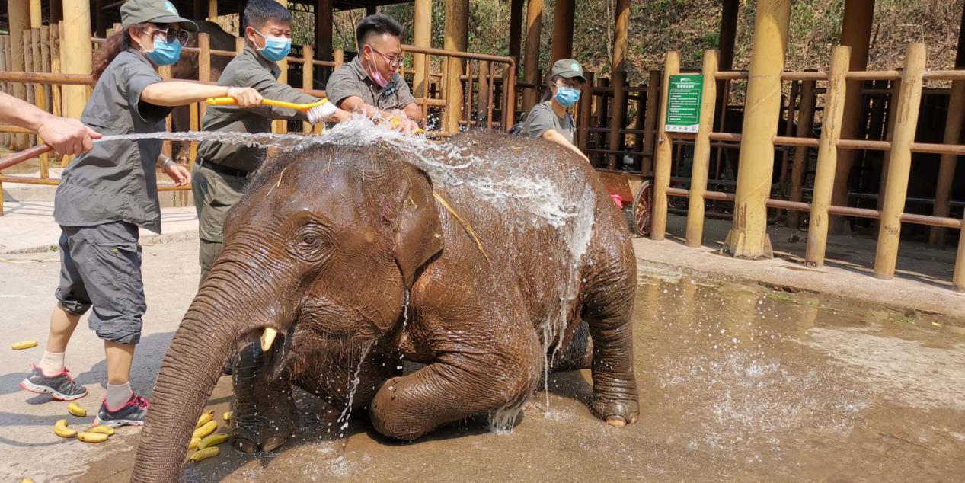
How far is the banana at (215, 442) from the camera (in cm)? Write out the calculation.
Endpoints: (198, 444), (230, 436)
True size ≈ 15.2 cm
Apparent size = sqrt((230 - 198)^2 + (444 - 436)^2) = 33 px
Focal length ≈ 760 px
Distance = focal length * true size / apparent size = 760 * 15.2 / 33 = 350.1 cm
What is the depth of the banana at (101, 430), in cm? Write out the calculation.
Endpoints: (87, 428), (115, 432)
True size ≈ 13.1 cm
Apparent size = sqrt((115 - 87)^2 + (432 - 428)^2) = 28 px
Distance = focal length * true size / apparent size = 760 * 13.1 / 28 = 355.6 cm
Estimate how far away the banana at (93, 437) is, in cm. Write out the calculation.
Endpoints: (76, 436), (108, 438)
True size ≈ 14.6 cm
Apparent size = sqrt((108 - 76)^2 + (438 - 436)^2) = 32 px
Distance = focal length * true size / apparent size = 760 * 14.6 / 32 = 346.8 cm
